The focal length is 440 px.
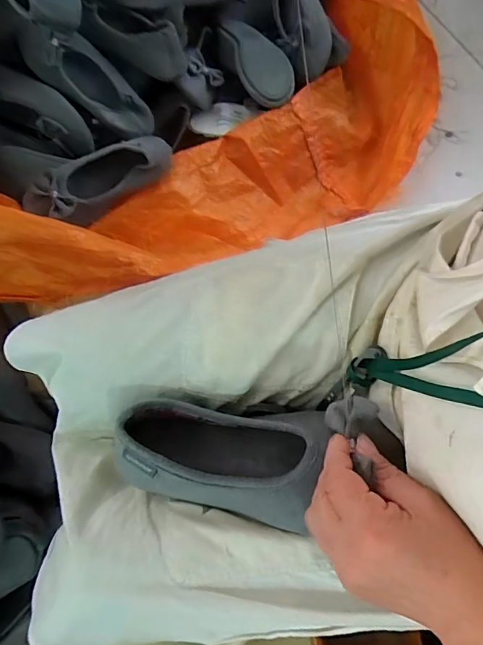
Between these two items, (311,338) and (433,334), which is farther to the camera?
(311,338)

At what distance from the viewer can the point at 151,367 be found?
37.5 cm

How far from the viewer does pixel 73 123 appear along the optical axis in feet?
2.419

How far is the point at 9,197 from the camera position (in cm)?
74.6

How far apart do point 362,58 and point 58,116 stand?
65.4 centimetres

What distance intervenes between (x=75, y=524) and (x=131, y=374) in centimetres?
13.1

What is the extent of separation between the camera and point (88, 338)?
374 mm

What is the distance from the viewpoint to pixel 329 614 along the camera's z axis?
0.328 metres

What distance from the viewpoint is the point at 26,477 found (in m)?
0.675

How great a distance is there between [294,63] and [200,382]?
0.708 meters

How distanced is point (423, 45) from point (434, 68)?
0.145 ft

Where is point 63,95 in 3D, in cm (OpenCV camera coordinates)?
(-30.0, -38.1, 74.0)

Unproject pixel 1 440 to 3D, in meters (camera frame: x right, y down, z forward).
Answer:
(-0.365, 0.179, 0.671)

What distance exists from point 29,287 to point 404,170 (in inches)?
26.67

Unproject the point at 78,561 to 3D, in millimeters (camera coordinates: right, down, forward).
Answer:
(-130, 191, 354)

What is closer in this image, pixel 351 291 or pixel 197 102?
pixel 351 291

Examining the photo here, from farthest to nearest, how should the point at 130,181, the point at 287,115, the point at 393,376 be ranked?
the point at 287,115 → the point at 130,181 → the point at 393,376

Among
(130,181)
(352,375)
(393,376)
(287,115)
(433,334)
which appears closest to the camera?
(433,334)

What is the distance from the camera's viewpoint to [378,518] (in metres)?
0.251

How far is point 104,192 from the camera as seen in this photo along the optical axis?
27.97 inches

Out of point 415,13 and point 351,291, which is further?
point 415,13

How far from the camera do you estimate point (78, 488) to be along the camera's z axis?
0.392 m

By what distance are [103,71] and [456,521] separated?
81.3 cm
